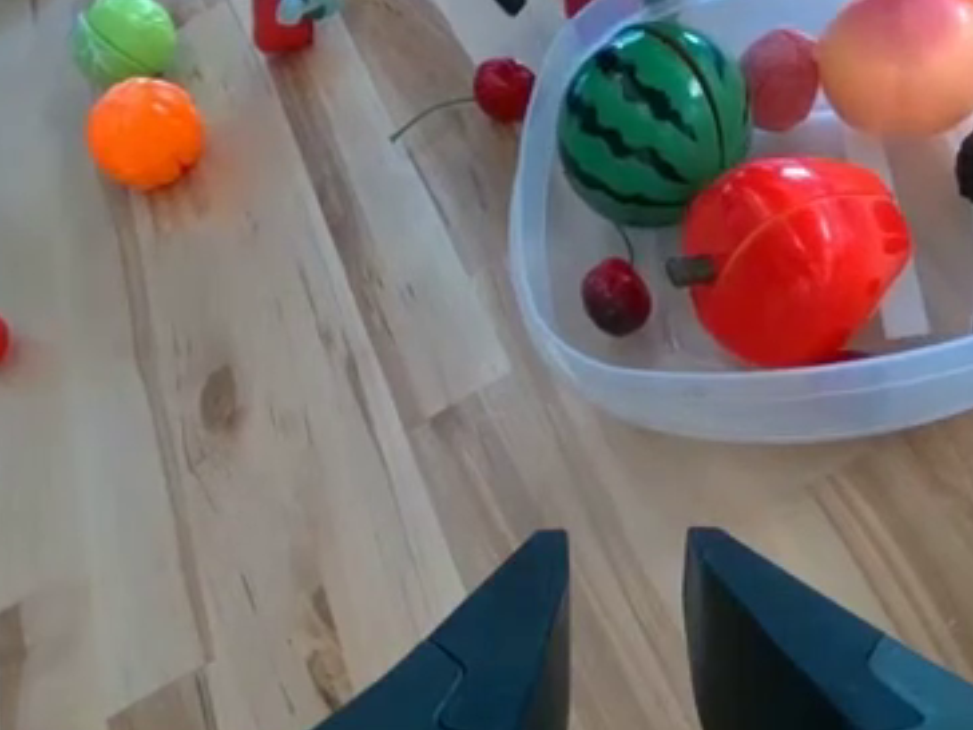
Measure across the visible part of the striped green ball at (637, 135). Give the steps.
Real span ≈ 6.2 cm
Endpoints: (581, 192), (723, 50)
Span in pixels = √((723 − 581)² + (192 − 50)²) = 201 px
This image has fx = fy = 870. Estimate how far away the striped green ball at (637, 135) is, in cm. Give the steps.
Depth = focal length × real span ÷ span in pixels = 870 × 6.2 ÷ 201 = 26.8 cm
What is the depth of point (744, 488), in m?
0.260
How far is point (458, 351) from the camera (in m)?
0.316
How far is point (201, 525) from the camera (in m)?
0.319
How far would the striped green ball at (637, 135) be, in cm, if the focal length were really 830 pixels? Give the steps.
Depth = focal length × real span ÷ span in pixels = 830 × 6.2 ÷ 201 = 25.6 cm
